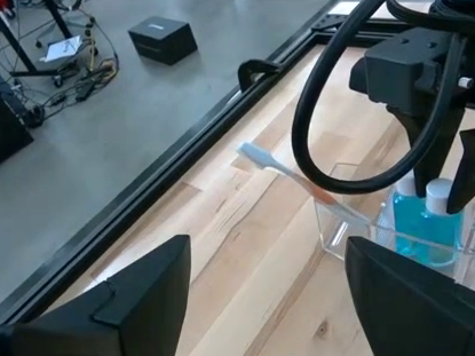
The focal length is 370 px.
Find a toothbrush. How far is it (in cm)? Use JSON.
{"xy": [258, 155], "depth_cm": 29.6}
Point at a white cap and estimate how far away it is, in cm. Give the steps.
Location: (441, 186)
Edge pixels: (438, 179), (438, 214)
Size in pixels = 214 - 179 = 35 px
Real size ≈ 2.8 cm
Distance from the camera = focal length * real size / size in pixels = 370 * 2.8 / 35 = 29.6 cm
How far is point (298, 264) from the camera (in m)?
0.386
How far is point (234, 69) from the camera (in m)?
2.569
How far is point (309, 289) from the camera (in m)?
0.365
